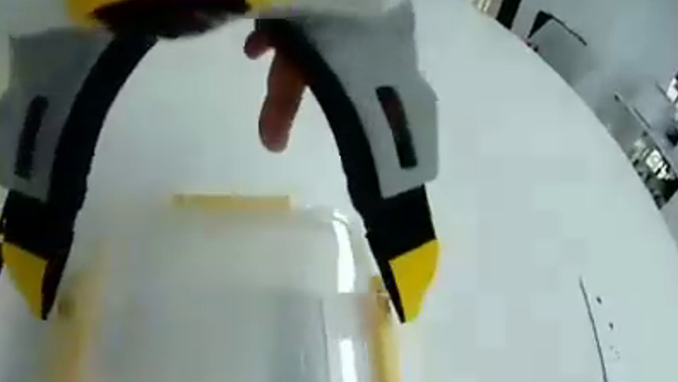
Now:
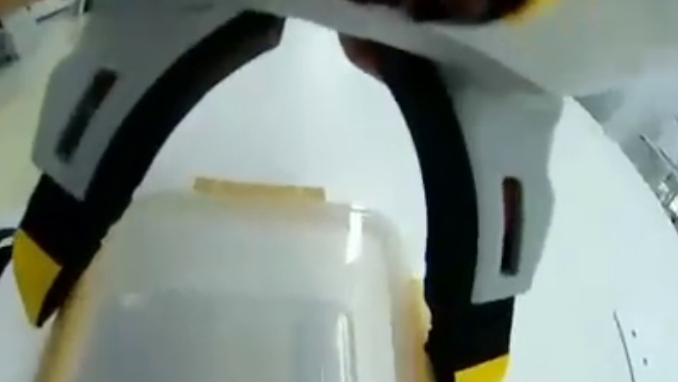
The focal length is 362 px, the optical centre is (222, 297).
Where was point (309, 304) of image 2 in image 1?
[286, 290]
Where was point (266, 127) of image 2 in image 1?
[235, 115]
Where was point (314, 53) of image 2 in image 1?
hidden
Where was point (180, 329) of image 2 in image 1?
[174, 324]
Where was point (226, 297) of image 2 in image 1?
[212, 290]
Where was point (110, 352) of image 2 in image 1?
[114, 350]
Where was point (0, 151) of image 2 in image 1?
out of view
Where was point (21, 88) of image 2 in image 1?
out of view
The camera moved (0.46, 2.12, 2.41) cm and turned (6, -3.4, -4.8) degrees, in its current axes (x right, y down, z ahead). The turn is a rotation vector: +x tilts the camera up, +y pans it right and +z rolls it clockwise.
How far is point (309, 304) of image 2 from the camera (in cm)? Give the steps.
Match in image 1: (286, 290)
Lens distortion: small
With the camera's turn undone = (286, 290) rotated by (-6, 3.4, 4.8) degrees = (307, 334)
Disparity in y = 334 − 304 = 30 px
Pixels from centre = 334 − 297 = 37 px
Depth = (focal length × move down − pixels from centre × move ahead) / disparity = (362 × 2.12 − 37 × 2.41) / 30 = (767.44 − 89.17) / 30 = 678.27 / 30 = 22.6 cm
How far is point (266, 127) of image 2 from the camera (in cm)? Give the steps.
Match in image 1: (235, 115)
Lens distortion: too large to triangulate
Estimated depth ≈ 33.5 cm
